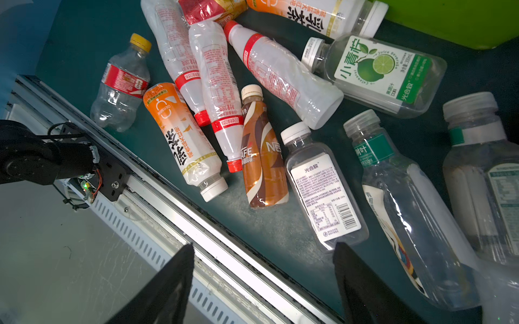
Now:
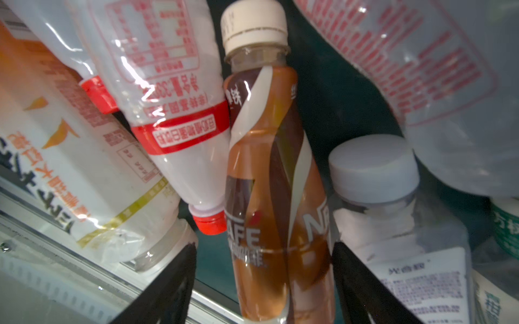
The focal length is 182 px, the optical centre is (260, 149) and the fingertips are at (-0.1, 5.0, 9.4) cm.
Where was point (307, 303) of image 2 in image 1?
[270, 175]
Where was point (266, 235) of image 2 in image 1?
[253, 148]
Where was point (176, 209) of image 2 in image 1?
[220, 165]
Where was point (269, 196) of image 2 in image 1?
[254, 137]
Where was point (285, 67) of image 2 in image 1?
[260, 101]
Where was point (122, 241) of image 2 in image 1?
[200, 170]
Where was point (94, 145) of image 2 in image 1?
[196, 133]
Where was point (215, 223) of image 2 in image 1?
[236, 164]
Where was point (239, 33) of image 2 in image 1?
[246, 93]
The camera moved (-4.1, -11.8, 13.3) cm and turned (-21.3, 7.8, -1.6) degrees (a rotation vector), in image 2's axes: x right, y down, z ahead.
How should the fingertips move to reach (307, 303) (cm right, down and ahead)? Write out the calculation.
Match in image 1: (270, 175)
Lens distortion: small
With the camera's turn undone = (270, 175) rotated by (21.3, -7.8, 1.6) degrees = (245, 106)
Parallax in y = 106 − 303 = -197 px
Pixels from centre = 106 − 149 = -43 px
Depth = (focal length × move down − pixels from centre × move ahead) / parallax = (182 × (-11.8) − (-43) × 13.3) / (-197) = (-2147.6 − (-571.9)) / (-197) = -1575.7 / (-197) = 8.0 cm
Right of the camera ≈ 2.0 cm
Down from the camera ≈ 6.4 cm
From the fingertips = (right, down, depth) − fingertips = (2.0, 6.4, 8.0) − (-0.1, 5.0, 9.4) = (2.1, 1.4, -1.4) cm
Between the fingers? maybe
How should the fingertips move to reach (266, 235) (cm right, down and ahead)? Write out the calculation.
Match in image 1: (253, 148)
Lens distortion: small
With the camera's turn undone = (253, 148) rotated by (21.3, -7.8, 1.6) degrees = (227, 76)
Parallax in y = 76 − 235 = -159 px
Pixels from centre = 76 − 149 = -73 px
Depth = (focal length × move down − pixels from centre × move ahead) / parallax = (182 × (-11.8) − (-73) × 13.3) / (-159) = (-2147.6 − (-970.9)) / (-159) = -1176.7 / (-159) = 7.4 cm
Right of the camera ≈ 0.2 cm
Down from the camera ≈ 3.3 cm
From the fingertips = (right, down, depth) − fingertips = (0.2, 3.3, 7.4) − (-0.1, 5.0, 9.4) = (0.3, -1.7, -2.0) cm
Between the fingers? no
